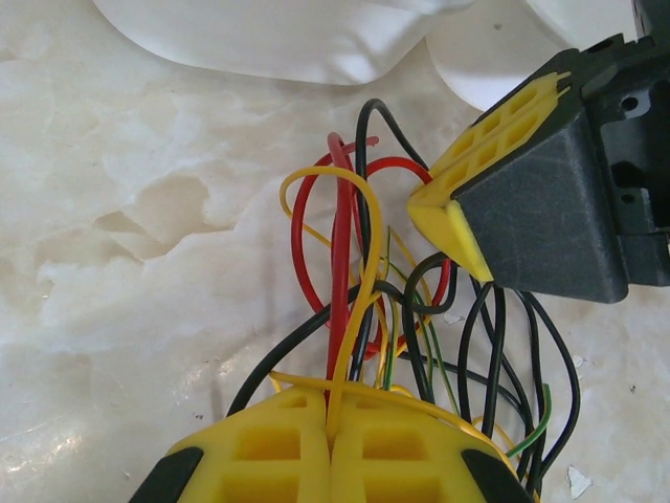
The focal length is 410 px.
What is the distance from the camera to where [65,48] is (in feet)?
0.494

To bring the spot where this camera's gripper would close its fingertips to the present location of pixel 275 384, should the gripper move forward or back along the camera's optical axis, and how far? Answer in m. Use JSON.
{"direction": "forward", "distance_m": 0.050}

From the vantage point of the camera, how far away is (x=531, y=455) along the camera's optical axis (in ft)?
0.564

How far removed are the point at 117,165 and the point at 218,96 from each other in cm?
5.1

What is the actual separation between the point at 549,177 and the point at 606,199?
0.018m

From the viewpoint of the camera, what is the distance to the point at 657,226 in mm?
103

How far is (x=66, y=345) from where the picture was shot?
12.5 cm

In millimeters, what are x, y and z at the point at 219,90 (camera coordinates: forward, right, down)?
(172, -46, -69)

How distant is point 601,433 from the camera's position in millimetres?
203

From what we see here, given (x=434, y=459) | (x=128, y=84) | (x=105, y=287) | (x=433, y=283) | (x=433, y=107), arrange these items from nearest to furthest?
1. (x=434, y=459)
2. (x=105, y=287)
3. (x=128, y=84)
4. (x=433, y=283)
5. (x=433, y=107)

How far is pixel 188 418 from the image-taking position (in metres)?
0.132

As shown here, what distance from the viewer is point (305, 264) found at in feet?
0.536

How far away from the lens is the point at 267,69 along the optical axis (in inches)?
6.66

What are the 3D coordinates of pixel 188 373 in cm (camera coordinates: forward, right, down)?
(13.6, -4.6, 3.9)

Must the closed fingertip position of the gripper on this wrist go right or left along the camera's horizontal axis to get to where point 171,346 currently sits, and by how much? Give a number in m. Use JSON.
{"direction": "left", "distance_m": 0.053}

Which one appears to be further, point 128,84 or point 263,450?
point 128,84

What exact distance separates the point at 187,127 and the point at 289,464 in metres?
0.139

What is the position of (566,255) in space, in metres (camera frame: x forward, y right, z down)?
(0.112, 0.066, 0.000)

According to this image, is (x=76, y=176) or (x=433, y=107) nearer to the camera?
(x=76, y=176)

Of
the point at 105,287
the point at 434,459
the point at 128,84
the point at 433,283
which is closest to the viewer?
the point at 434,459

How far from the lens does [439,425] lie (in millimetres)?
71

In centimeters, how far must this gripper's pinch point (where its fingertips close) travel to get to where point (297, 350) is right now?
6.1

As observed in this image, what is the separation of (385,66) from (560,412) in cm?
18.3

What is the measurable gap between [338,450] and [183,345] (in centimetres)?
9.0

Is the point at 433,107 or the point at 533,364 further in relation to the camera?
the point at 433,107

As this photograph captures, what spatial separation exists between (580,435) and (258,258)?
0.579 feet

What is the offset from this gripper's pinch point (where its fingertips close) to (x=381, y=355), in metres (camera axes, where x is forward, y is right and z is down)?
(0.061, 0.019, 0.003)
